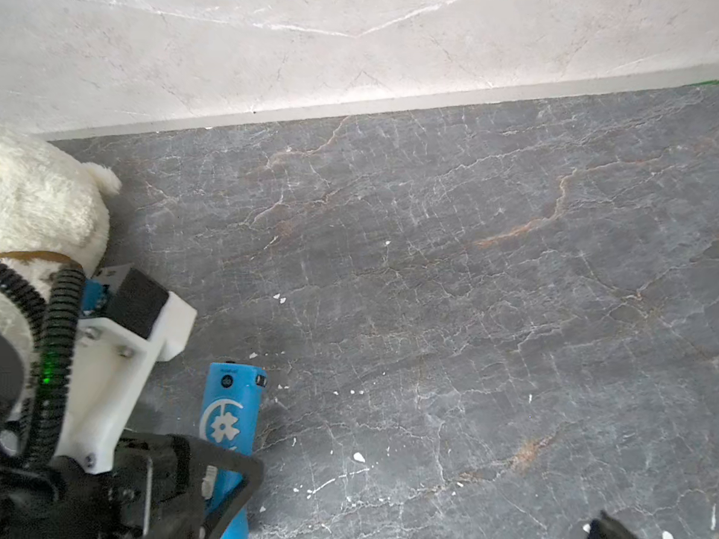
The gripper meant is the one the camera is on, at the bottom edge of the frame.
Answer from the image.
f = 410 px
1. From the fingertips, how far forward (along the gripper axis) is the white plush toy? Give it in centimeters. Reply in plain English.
The along-axis distance from the fingertips to the white plush toy works out to 26.3 cm.
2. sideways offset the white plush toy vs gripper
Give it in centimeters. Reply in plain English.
The horizontal offset in the image from the tool tip to the white plush toy is 30.4 cm left.
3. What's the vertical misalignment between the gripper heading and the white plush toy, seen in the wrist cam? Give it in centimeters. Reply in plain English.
Viewed through the wrist-mounted camera, the white plush toy is displaced vertically from the gripper's boresight by 0.7 cm up.
